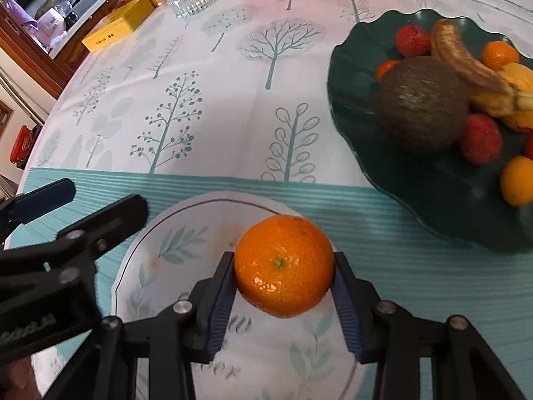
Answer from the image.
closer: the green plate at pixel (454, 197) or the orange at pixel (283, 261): orange
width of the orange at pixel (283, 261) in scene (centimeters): 4
